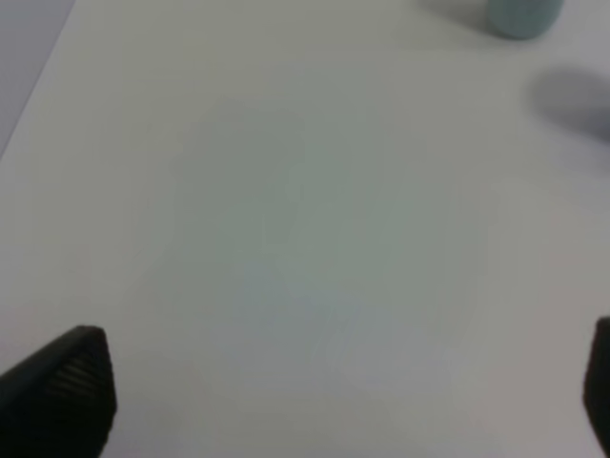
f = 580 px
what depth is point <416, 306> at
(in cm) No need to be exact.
36 centimetres

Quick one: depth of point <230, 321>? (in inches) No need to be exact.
14 inches

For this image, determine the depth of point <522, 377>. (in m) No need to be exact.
0.32 metres

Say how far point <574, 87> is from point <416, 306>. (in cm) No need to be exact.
25 centimetres

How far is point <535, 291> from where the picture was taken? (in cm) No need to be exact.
36 centimetres

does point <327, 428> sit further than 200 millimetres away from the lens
yes

